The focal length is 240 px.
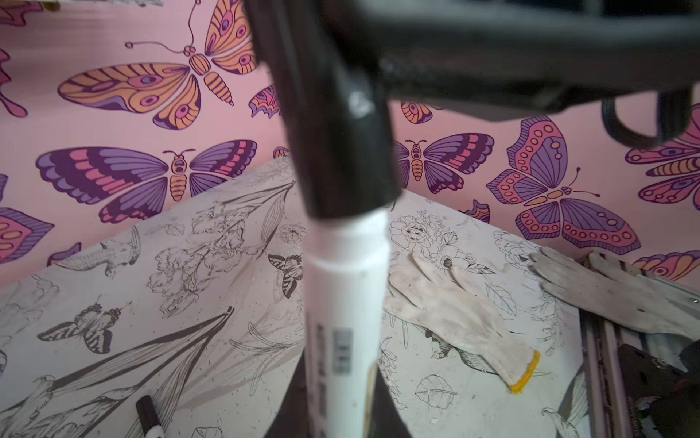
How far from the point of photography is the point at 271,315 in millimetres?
349

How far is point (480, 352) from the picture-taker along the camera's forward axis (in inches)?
12.74

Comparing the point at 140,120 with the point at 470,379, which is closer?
the point at 470,379

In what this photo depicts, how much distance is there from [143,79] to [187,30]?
0.113m

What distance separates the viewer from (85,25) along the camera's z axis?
1.105 ft

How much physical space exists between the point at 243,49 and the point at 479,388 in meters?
0.683

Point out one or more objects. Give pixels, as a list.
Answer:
- black cap (348,171)
- white pen (343,322)

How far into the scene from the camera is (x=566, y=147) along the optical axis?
445mm

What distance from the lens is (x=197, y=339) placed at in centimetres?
31.9

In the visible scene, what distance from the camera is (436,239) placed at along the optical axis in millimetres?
492

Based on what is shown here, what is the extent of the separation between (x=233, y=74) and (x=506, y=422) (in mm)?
695

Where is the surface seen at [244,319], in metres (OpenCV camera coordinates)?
(-0.128, 0.138, 0.343)

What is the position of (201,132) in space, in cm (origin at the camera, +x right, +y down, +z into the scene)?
(-28.3, -15.9, 51.9)

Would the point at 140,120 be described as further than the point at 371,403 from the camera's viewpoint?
Yes

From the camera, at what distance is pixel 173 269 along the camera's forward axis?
39.5cm

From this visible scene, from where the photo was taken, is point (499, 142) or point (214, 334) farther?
point (499, 142)

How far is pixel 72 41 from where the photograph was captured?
1.091ft

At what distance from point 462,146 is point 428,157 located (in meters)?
0.079
